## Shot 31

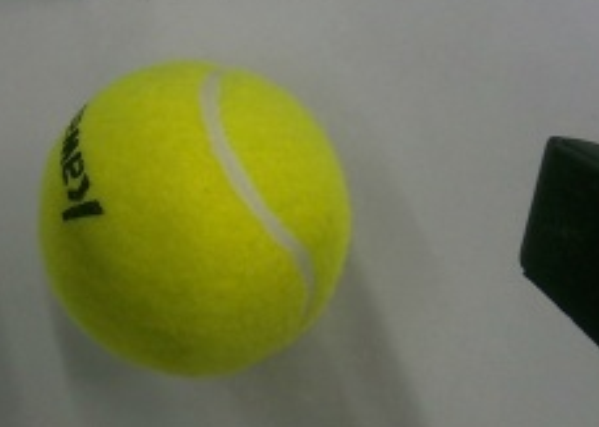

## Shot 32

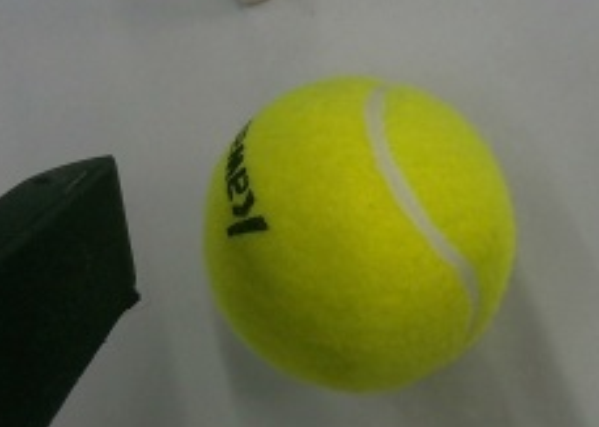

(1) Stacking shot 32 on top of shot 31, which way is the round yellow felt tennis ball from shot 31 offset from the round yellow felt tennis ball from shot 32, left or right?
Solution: Left.
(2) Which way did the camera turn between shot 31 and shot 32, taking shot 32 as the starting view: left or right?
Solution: Right.
